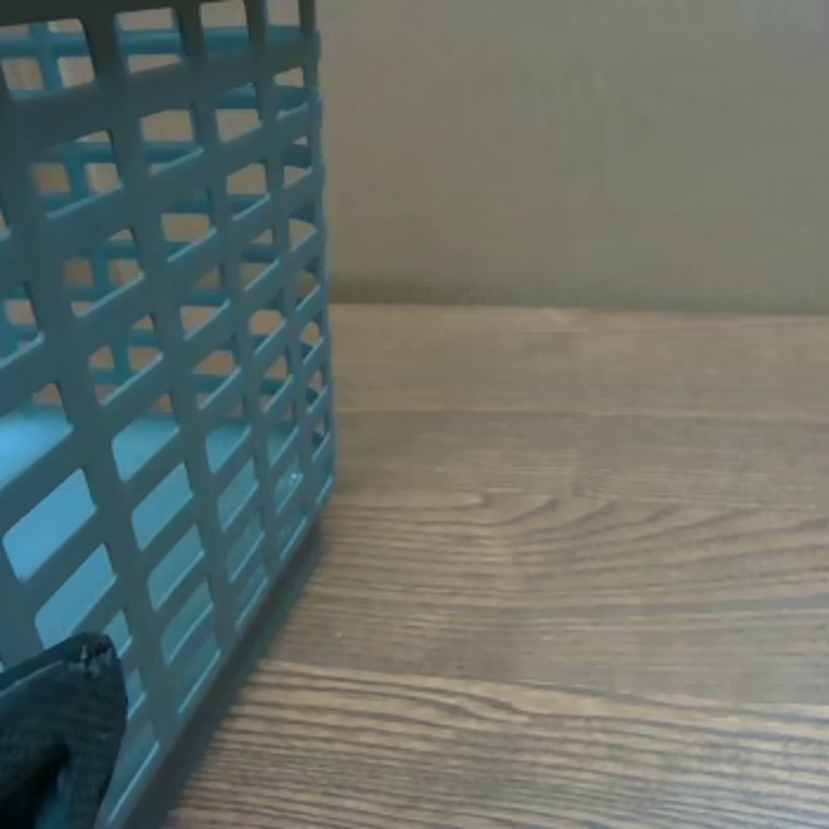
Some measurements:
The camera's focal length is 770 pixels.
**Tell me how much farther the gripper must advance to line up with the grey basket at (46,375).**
7.7 centimetres or so.

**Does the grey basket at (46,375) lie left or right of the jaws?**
Confirmed: left.

